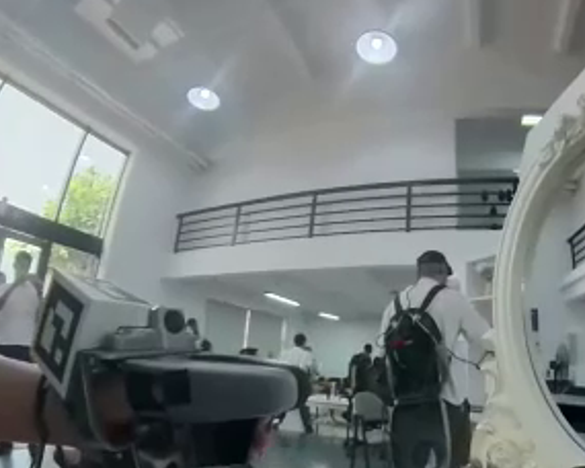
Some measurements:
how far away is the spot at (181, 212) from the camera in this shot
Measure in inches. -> 232.9 inches
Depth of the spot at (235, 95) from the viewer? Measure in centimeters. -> 515.7 centimeters
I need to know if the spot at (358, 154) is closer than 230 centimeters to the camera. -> no
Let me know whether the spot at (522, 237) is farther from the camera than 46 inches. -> no
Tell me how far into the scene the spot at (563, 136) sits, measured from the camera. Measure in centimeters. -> 43.0 centimeters
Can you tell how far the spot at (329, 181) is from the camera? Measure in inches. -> 184.9 inches
